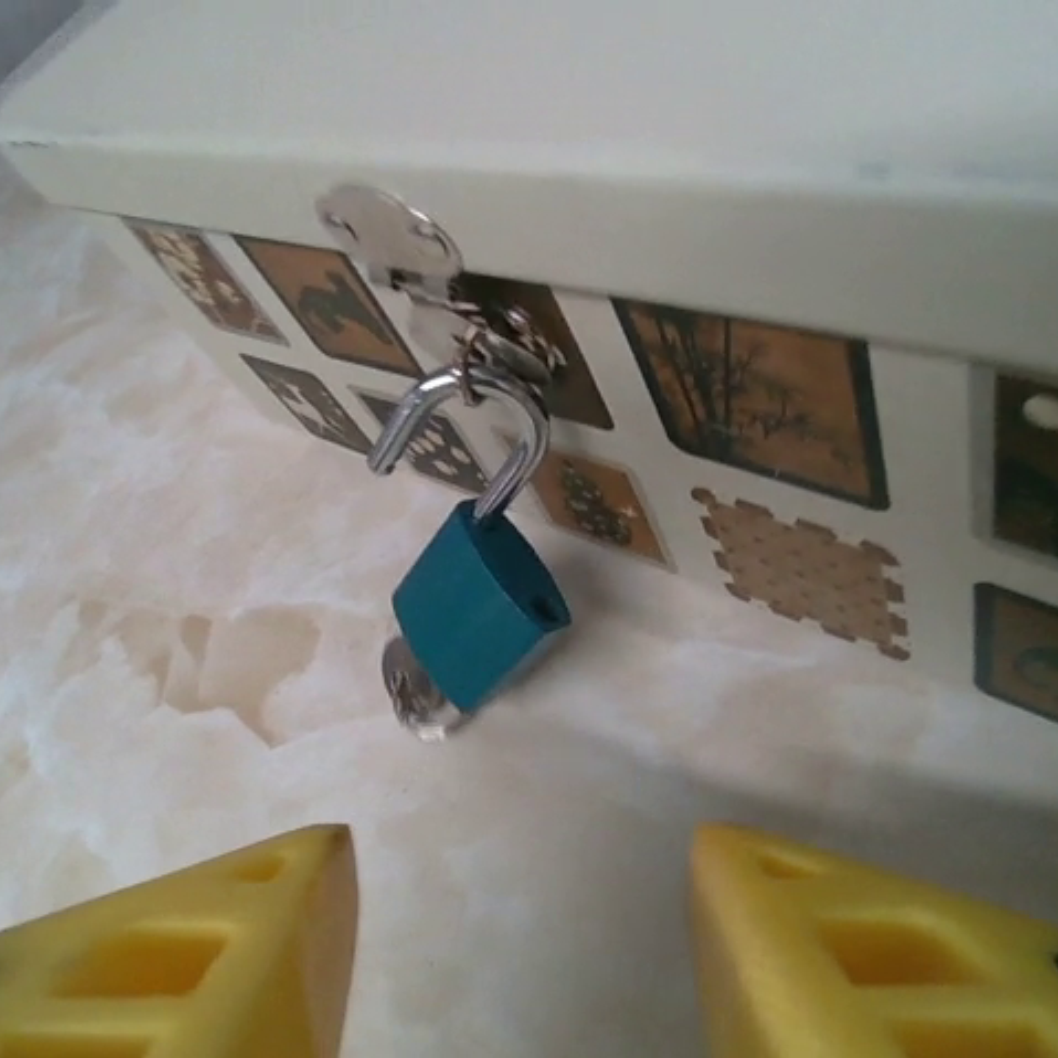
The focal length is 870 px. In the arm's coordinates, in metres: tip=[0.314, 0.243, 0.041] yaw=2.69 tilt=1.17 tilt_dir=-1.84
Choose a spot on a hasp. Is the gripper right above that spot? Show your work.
Hasp: pixel (387, 235)
Where the gripper would land: (618, 939)
Offset right in the picture: about 0.000 m
Offset up in the picture: about 0.062 m
Picture right, in the arm's axes = (cos(yaw), sin(yaw)) = (cos(2.69), sin(2.69)) = (-0.900, 0.436)
Picture up, in the arm's axes = (-sin(yaw), cos(yaw)) = (-0.436, -0.900)
Move = offset right * picture right + offset up * picture up = 0.000 * (-0.900, 0.436) + 0.062 * (-0.436, -0.900) = (-0.027, -0.056) m
Goal = tip + move = (0.314, 0.243) + (-0.027, -0.056) = (0.287, 0.187) m
Length of the move = sqrt((-0.027)^2 + (-0.056)^2) = 0.062 m
Lined up (within 0.02 m)? 0.062 >= 0.02, so no
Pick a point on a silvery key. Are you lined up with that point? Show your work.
Silvery key: pixel (414, 690)
Where the gripper would land: (618, 939)
Offset right in the picture: about -0.030 m
Offset up in the picture: about 0.041 m
Picture right, in the arm's axes = (cos(yaw), sin(yaw)) = (cos(2.69), sin(2.69)) = (-0.900, 0.436)
Picture up, in the arm's axes = (-sin(yaw), cos(yaw)) = (-0.436, -0.900)
Move = offset right * picture right + offset up * picture up = -0.030 * (-0.900, 0.436) + 0.041 * (-0.436, -0.900) = (0.009, -0.050) m
Goal = tip + move = (0.314, 0.243) + (0.009, -0.050) = (0.323, 0.193) m
Length of the move = sqrt(0.009^2 + (-0.050)^2) = 0.051 m
Lined up (within 0.02 m)? 0.051 >= 0.02, so no
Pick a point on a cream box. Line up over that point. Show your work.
Cream box: pixel (694, 133)
Where the gripper would land: (618, 939)
Offset right in the picture: about 0.038 m
Offset up in the picture: about 0.039 m
Picture right, in the arm's axes = (cos(yaw), sin(yaw)) = (cos(2.69), sin(2.69)) = (-0.900, 0.436)
Picture up, in the arm's axes = (-sin(yaw), cos(yaw)) = (-0.436, -0.900)
Move = offset right * picture right + offset up * picture up = 0.038 * (-0.900, 0.436) + 0.039 * (-0.436, -0.900) = (-0.051, -0.019) m
Goal = tip + move = (0.314, 0.243) + (-0.051, -0.019) = (0.263, 0.224) m
Length of the move = sqrt((-0.051)^2 + (-0.019)^2) = 0.054 m
Already lined up (within 0.02 m)? 0.054 >= 0.02, so no
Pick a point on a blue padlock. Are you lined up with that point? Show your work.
Blue padlock: pixel (480, 599)
Where the gripper would land: (618, 939)
Offset right in the picture: about -0.009 m
Offset up in the picture: about 0.041 m
Picture right, in the arm's axes = (cos(yaw), sin(yaw)) = (cos(2.69), sin(2.69)) = (-0.900, 0.436)
Picture up, in the arm's axes = (-sin(yaw), cos(yaw)) = (-0.436, -0.900)
Move = offset right * picture right + offset up * picture up = -0.009 * (-0.900, 0.436) + 0.041 * (-0.436, -0.900) = (-0.010, -0.041) m
Goal = tip + move = (0.314, 0.243) + (-0.010, -0.041) = (0.304, 0.202) m
Length of the move = sqrt((-0.010)^2 + (-0.041)^2) = 0.042 m
Lined up (within 0.02 m)? 0.042 >= 0.02, so no
